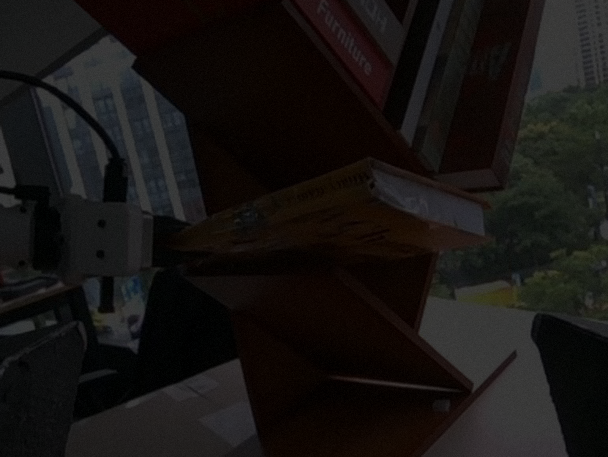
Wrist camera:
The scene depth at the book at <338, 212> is 33.1 centimeters.
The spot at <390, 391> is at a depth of 59.0 centimeters.
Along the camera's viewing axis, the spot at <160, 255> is 41.7 centimeters out.
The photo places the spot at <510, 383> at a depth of 57.2 centimeters.
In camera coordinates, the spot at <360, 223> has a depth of 35.8 centimeters.
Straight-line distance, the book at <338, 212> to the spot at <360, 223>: 3.2 centimeters.
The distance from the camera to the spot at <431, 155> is 45.6 centimeters.
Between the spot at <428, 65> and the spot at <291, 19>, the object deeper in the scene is the spot at <428, 65>.
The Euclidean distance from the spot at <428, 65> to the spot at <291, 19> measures 14.2 centimeters.
